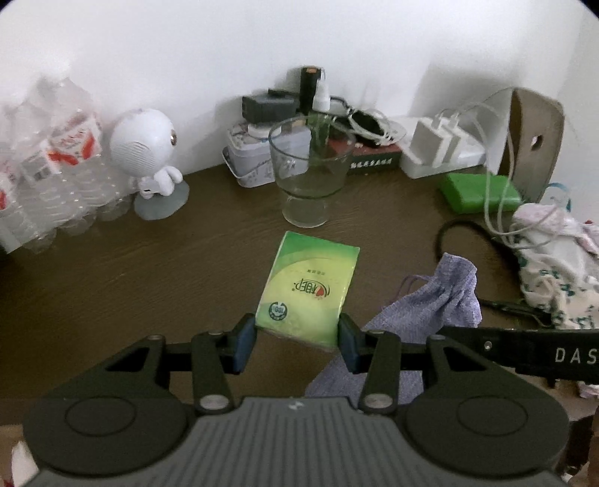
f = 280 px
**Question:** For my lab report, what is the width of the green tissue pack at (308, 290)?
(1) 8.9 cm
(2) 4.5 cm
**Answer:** 2

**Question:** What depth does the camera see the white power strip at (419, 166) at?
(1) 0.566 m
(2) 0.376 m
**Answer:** 2

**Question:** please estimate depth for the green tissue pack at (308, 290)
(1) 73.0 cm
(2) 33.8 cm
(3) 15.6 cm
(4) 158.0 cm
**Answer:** 3

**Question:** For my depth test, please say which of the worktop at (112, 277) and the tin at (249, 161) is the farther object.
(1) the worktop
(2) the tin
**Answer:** 2

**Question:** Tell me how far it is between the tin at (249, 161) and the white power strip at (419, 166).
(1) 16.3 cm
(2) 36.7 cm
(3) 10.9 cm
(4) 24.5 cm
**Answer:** 4

